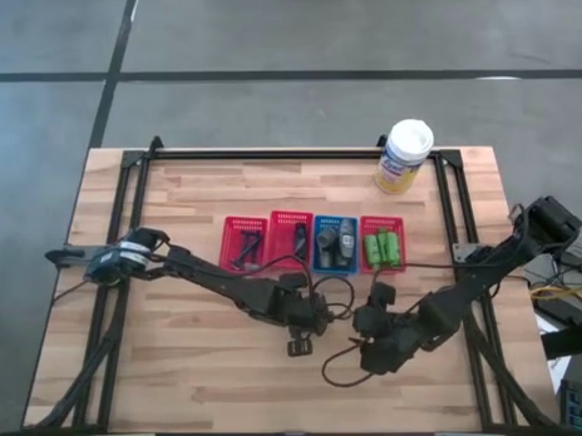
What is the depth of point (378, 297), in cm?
86.0
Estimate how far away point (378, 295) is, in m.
0.862
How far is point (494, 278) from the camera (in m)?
0.668
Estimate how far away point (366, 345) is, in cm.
84.7
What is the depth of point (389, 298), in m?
0.872
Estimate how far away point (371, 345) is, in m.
0.843
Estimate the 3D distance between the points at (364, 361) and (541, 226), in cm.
41.6
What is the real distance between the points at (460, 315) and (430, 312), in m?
0.049
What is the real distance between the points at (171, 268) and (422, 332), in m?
0.459
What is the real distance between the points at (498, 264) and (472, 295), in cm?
6.8
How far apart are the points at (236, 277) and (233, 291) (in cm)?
2.6
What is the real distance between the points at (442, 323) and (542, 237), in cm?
23.2
